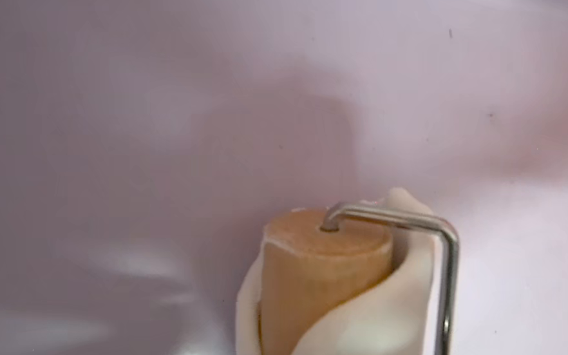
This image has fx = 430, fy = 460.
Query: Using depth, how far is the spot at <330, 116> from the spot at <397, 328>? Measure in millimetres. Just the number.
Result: 55
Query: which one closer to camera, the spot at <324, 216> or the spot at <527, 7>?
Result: spot at <324, 216>
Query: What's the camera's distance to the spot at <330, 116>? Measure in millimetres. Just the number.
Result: 120
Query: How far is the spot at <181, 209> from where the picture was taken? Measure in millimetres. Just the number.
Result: 110
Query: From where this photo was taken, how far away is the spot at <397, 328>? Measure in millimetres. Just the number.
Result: 97
